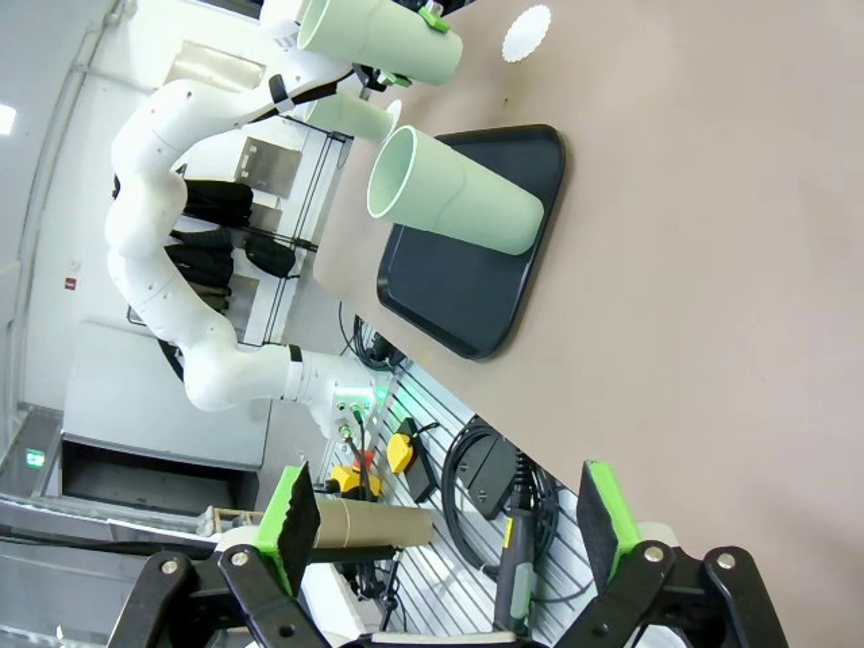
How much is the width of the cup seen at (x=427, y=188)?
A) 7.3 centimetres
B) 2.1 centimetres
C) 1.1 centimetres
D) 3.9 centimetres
A)
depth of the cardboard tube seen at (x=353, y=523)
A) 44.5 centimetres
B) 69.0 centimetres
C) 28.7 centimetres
B)
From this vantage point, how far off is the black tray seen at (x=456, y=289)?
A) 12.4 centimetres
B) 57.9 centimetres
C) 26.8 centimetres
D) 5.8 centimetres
B)
